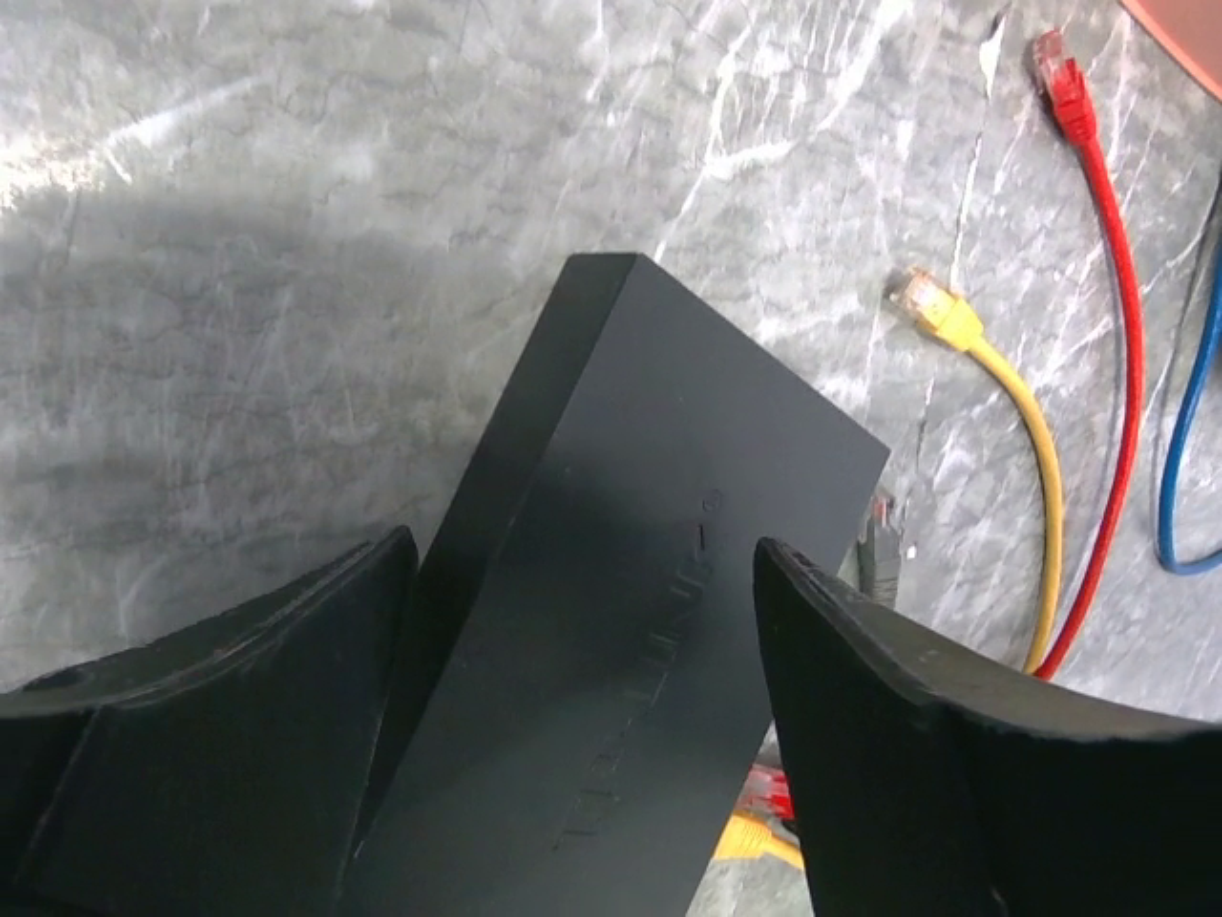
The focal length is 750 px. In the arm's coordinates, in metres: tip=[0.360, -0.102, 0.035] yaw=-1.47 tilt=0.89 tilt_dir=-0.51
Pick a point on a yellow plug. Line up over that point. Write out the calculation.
Yellow plug: at (940, 310)
Spot straight below the gripper: (578, 552)
Offset right in the picture ≈ 0.136 m
Offset up in the picture ≈ 0.051 m
Picture right, in the arm's axes = (cos(yaw), sin(yaw)) = (cos(-1.47), sin(-1.47)) = (0.101, -0.995)
Picture up, in the arm's axes = (-sin(yaw), cos(yaw)) = (0.995, 0.101)
Move = offset right * picture right + offset up * picture up = 0.136 * (0.101, -0.995) + 0.051 * (0.995, 0.101) = (0.064, -0.130) m
Target = tip + move = (0.360, -0.102) + (0.064, -0.130) = (0.424, -0.232) m
Distance to move = sqrt(0.064^2 + (-0.130)^2) = 0.145 m
Lined up already (within 0.02 m)? 0.145 >= 0.02, so no
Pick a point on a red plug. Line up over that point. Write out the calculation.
Red plug: at (1062, 81)
Spot straight below the gripper: (578, 552)
Offset right in the picture ≈ 0.195 m
Offset up in the picture ≈ 0.126 m
Picture right, in the arm's axes = (cos(yaw), sin(yaw)) = (cos(-1.47), sin(-1.47)) = (0.101, -0.995)
Picture up, in the arm's axes = (-sin(yaw), cos(yaw)) = (0.995, 0.101)
Move = offset right * picture right + offset up * picture up = 0.195 * (0.101, -0.995) + 0.126 * (0.995, 0.101) = (0.145, -0.181) m
Target = tip + move = (0.360, -0.102) + (0.145, -0.181) = (0.505, -0.283) m
Distance to move = sqrt(0.145^2 + (-0.181)^2) = 0.232 m
Lined up already (within 0.02 m)? 0.232 >= 0.02, so no
